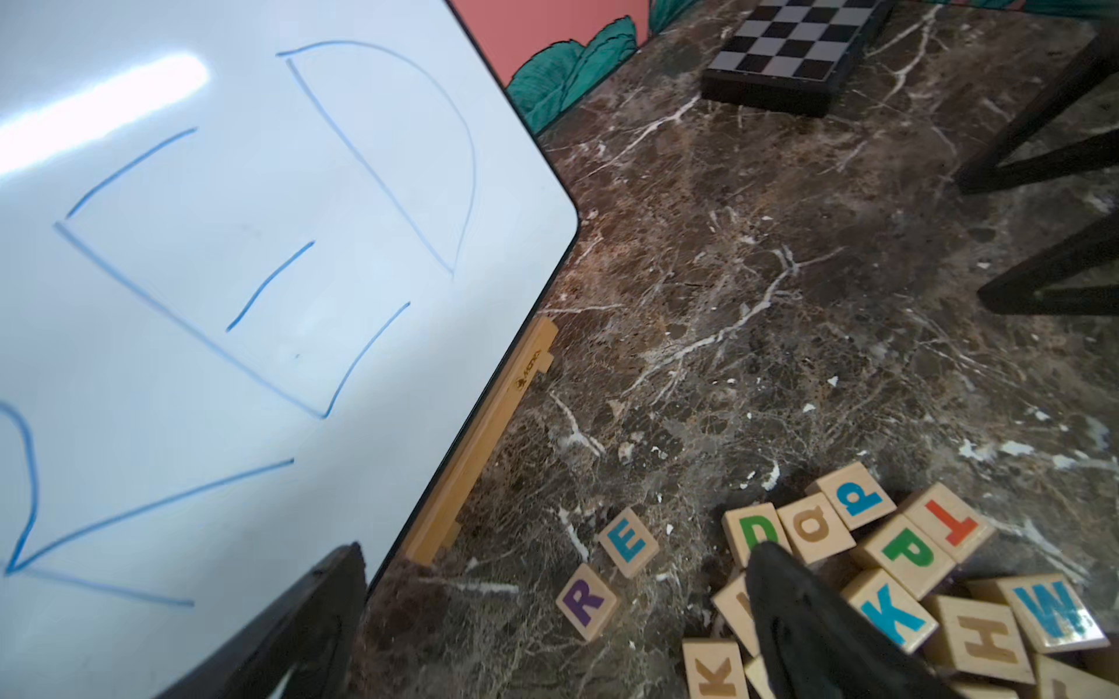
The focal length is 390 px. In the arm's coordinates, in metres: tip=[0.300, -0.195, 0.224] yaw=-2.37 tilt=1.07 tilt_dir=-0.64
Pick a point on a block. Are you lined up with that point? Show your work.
Block: pixel (627, 540)
Going straight down, the gripper lands at: (640, 593)
Error right in the image ≈ -0.002 m
Error up in the image ≈ 0.027 m
Image right, in the arm's axes = (cos(yaw), sin(yaw)) = (cos(-2.37), sin(-2.37)) = (-0.717, -0.697)
Image up, in the arm's axes = (-sin(yaw), cos(yaw)) = (0.697, -0.717)
Move = error right × image right + error up × image up = -0.002 × (-0.717, -0.697) + 0.027 × (0.697, -0.717) = (0.020, -0.018) m
Goal = tip + move = (0.300, -0.195) + (0.020, -0.018) = (0.320, -0.213) m
Length of the move = √(0.020² + (-0.018)²) = 0.027 m
Lined up (within 0.02 m)? 0.027 ≥ 0.02, so no
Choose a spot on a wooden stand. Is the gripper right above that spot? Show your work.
Wooden stand: pixel (433, 532)
Going straight down, the gripper lands at: (640, 593)
Error right in the image ≈ -0.129 m
Error up in the image ≈ 0.034 m
Image right, in the arm's axes = (cos(yaw), sin(yaw)) = (cos(-2.37), sin(-2.37)) = (-0.717, -0.697)
Image up, in the arm's axes = (-sin(yaw), cos(yaw)) = (0.697, -0.717)
Move = error right × image right + error up × image up = -0.129 × (-0.717, -0.697) + 0.034 × (0.697, -0.717) = (0.116, 0.066) m
Goal = tip + move = (0.300, -0.195) + (0.116, 0.066) = (0.416, -0.129) m
Length of the move = √(0.116² + 0.066²) = 0.133 m
Lined up (within 0.02 m)? 0.133 ≥ 0.02, so no
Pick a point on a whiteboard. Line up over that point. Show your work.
Whiteboard: pixel (289, 231)
Going straight down, the gripper lands at: (640, 593)
Error right in the image ≈ -0.149 m
Error up in the image ≈ 0.156 m
Image right, in the arm's axes = (cos(yaw), sin(yaw)) = (cos(-2.37), sin(-2.37)) = (-0.717, -0.697)
Image up, in the arm's axes = (-sin(yaw), cos(yaw)) = (0.697, -0.717)
Move = error right × image right + error up × image up = -0.149 × (-0.717, -0.697) + 0.156 × (0.697, -0.717) = (0.216, -0.008) m
Goal = tip + move = (0.300, -0.195) + (0.216, -0.008) = (0.516, -0.203) m
Length of the move = √(0.216² + (-0.008)²) = 0.216 m
Lined up already (within 0.02 m)? 0.216 ≥ 0.02, so no
